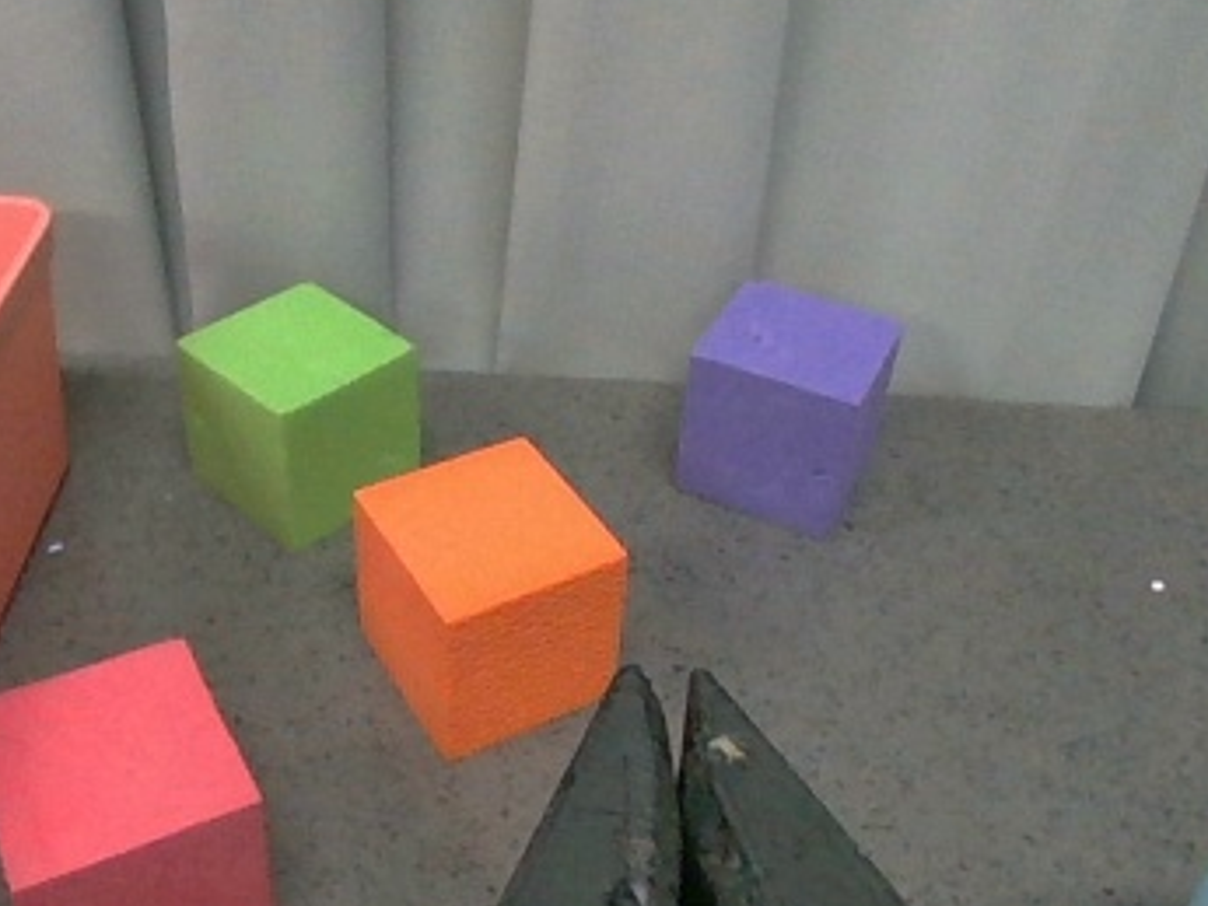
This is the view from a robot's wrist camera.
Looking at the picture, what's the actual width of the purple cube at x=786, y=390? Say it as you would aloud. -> Seven centimetres.
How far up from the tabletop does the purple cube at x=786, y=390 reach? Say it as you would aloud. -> Six centimetres.
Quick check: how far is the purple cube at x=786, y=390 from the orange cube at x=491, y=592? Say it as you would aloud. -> Fifteen centimetres.
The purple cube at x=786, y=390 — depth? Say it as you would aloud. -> Forty-eight centimetres.
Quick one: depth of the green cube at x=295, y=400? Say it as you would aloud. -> Forty-six centimetres.
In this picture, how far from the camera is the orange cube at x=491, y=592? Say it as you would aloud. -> Thirty-nine centimetres.
